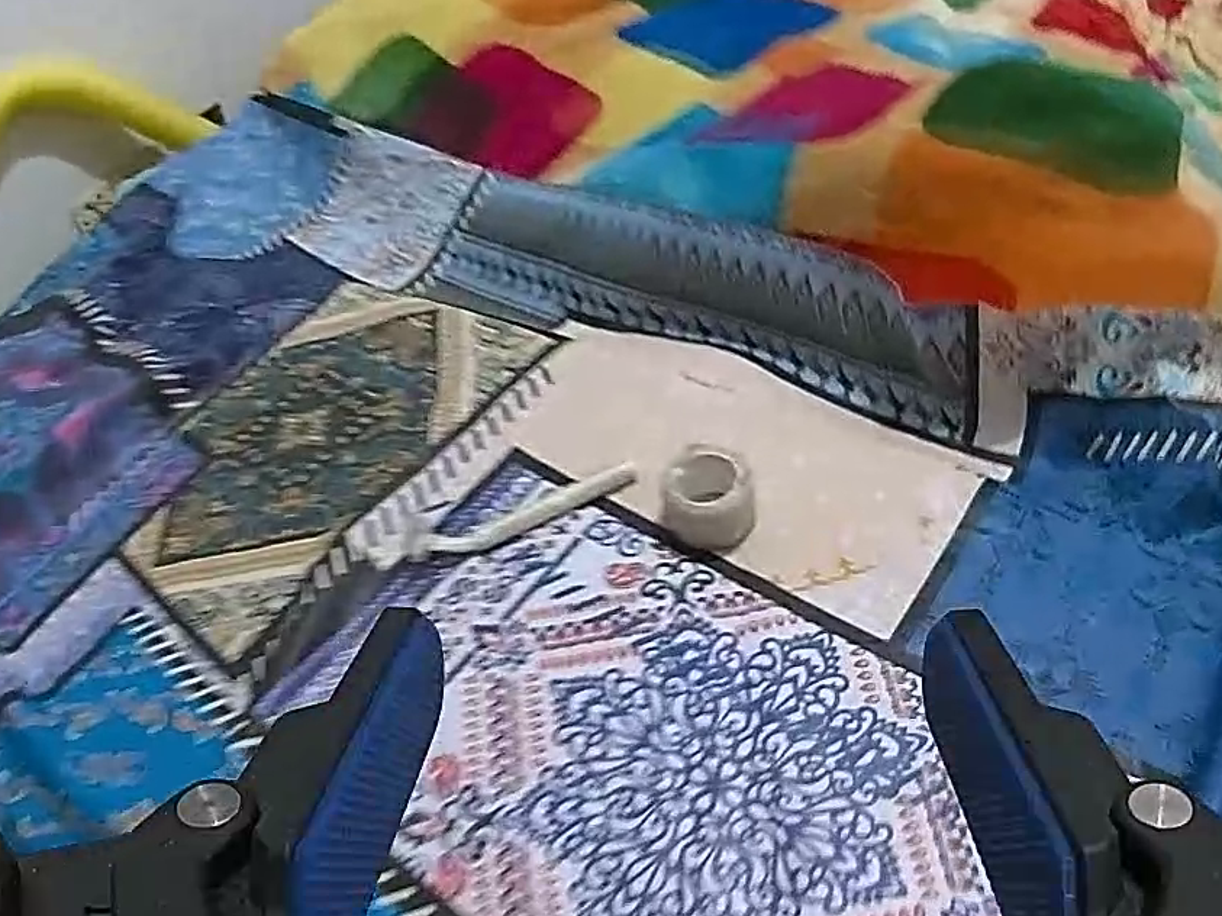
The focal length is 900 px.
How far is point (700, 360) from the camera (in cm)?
51.0
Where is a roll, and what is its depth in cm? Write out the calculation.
Position in the image: (709, 496)
Endpoints: (704, 551), (710, 443)
Size in the image = sqrt((710 - 704)**2 + (551 - 443)**2) = 108 px
True size ~ 4.4 cm
Depth = focal length * true size / size in the image = 900 * 4.4 / 108 = 36.7 cm
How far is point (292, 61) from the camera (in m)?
0.749
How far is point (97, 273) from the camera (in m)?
0.590
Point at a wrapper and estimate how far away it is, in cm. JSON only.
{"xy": [516, 528], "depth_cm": 37.3}
